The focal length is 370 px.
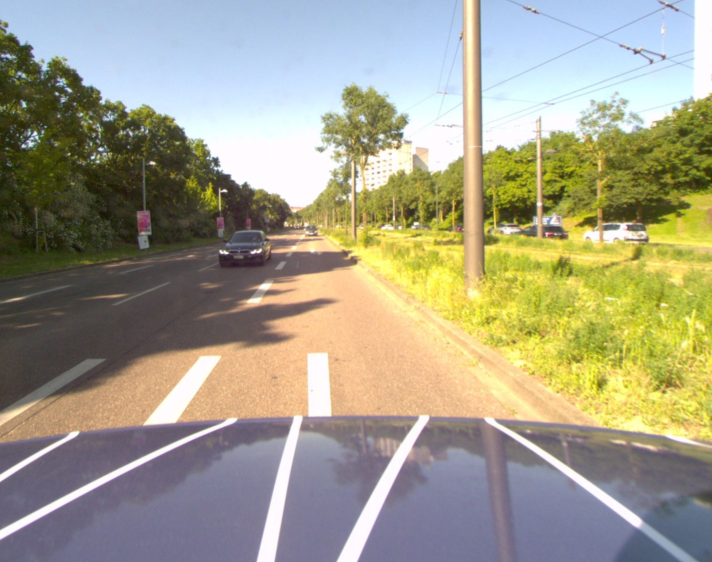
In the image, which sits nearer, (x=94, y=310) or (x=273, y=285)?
(x=94, y=310)

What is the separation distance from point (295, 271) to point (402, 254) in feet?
13.6

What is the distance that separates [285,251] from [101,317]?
56.3 ft

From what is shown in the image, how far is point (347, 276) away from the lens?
12051 millimetres

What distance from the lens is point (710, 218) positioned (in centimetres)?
3652

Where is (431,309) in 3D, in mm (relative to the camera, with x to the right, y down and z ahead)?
(1181, 450, 6646)

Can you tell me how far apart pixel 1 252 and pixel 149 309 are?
13489 millimetres

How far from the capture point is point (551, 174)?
48885 millimetres

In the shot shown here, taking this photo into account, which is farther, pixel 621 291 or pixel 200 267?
pixel 200 267

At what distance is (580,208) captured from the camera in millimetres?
47161

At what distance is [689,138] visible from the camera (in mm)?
39260

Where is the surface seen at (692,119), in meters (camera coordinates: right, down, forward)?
(31.29, -15.54, 38.96)

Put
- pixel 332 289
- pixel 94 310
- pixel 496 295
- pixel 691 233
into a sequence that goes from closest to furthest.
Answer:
1. pixel 496 295
2. pixel 94 310
3. pixel 332 289
4. pixel 691 233

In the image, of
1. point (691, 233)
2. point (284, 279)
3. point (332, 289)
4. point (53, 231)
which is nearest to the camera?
point (332, 289)

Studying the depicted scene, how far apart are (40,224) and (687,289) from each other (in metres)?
25.6

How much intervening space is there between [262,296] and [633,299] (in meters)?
6.91

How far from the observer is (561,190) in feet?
162

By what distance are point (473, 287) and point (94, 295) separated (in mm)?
9207

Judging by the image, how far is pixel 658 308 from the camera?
6173mm

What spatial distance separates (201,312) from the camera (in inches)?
292

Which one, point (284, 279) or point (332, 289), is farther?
point (284, 279)

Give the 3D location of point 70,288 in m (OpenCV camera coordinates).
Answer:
(-8.64, 0.31, 10.19)

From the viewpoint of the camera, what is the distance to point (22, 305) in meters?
7.86
